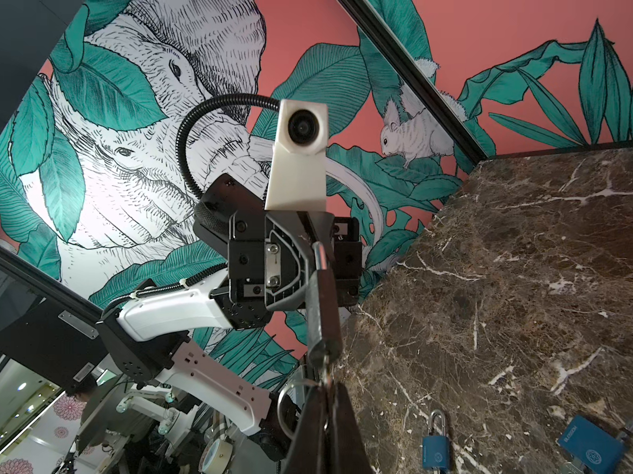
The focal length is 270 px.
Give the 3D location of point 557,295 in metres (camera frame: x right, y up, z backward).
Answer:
(0.334, -0.075, -0.356)

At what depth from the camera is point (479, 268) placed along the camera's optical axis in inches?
19.57

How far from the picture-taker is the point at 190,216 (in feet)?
2.381

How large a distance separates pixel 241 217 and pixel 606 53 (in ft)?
1.846

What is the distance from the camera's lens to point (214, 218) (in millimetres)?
264

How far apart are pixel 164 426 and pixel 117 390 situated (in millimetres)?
456

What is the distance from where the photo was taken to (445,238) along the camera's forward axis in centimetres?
63.8

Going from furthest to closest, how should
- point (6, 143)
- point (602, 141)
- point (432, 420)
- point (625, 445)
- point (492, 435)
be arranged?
point (6, 143) → point (602, 141) → point (432, 420) → point (492, 435) → point (625, 445)

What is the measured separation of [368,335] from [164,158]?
0.656 metres

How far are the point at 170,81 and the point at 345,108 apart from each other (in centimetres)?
43.3

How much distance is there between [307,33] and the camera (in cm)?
68.1

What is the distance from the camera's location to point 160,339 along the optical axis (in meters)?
0.425

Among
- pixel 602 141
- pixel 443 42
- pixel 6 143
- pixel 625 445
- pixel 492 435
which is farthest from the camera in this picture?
pixel 6 143

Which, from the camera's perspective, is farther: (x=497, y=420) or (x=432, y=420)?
(x=432, y=420)

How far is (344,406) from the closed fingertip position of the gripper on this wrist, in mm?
20

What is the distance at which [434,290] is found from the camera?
0.556 metres

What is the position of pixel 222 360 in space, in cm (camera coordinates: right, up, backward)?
(-28.9, -35.7, -81.9)

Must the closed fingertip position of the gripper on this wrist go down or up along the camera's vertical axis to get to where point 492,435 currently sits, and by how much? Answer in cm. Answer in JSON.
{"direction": "down", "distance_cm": 17.5}

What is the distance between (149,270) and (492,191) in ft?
2.941

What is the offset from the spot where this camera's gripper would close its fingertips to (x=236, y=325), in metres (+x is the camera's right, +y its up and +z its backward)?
(-0.098, -0.048, -0.231)

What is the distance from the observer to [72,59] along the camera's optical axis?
629 millimetres

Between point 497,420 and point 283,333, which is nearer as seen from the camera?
point 497,420

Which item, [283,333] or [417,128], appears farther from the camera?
[283,333]

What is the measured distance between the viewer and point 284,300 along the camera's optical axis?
160 millimetres

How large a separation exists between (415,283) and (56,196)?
903mm

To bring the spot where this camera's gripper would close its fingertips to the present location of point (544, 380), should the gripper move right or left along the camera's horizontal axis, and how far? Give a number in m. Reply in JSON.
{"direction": "right", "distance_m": 0.273}

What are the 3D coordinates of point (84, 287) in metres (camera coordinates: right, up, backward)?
(-0.627, -0.129, -0.736)
